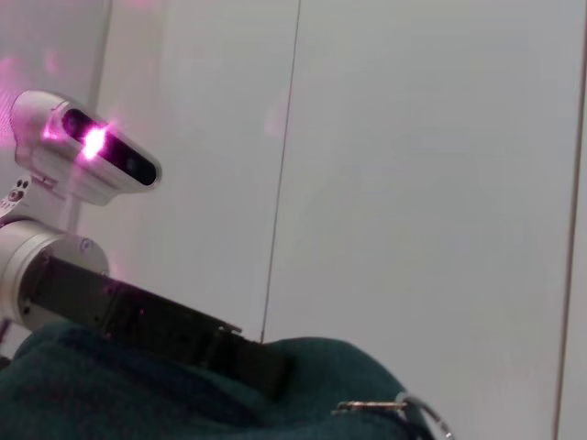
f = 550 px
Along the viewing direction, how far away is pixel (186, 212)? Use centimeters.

About 85.0 cm

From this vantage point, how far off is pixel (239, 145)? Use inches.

About 30.1 in

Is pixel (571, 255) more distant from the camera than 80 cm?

Nope

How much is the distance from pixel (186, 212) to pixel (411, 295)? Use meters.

About 0.439 m

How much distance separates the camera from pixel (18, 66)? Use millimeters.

About 1220 mm

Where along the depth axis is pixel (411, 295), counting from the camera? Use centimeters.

About 52.1 cm

